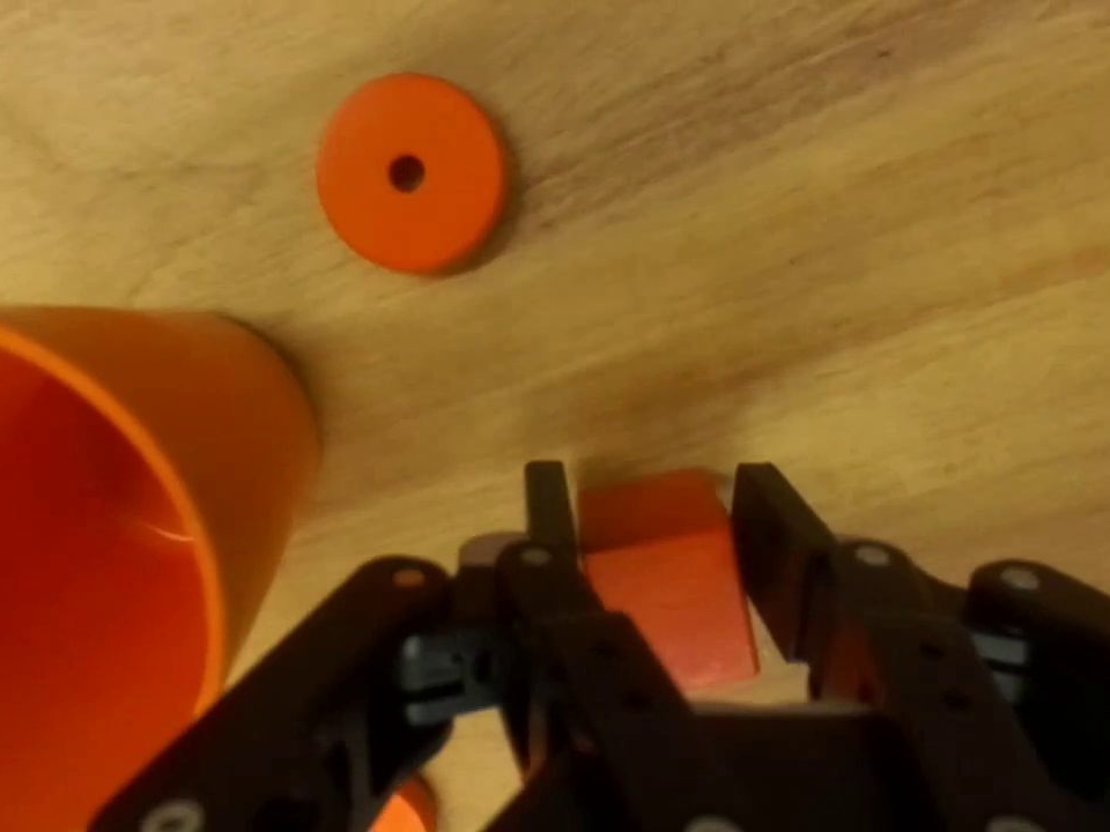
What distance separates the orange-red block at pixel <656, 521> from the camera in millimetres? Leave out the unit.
162
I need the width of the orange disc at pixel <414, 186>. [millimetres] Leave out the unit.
36
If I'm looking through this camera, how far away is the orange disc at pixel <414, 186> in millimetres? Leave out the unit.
168
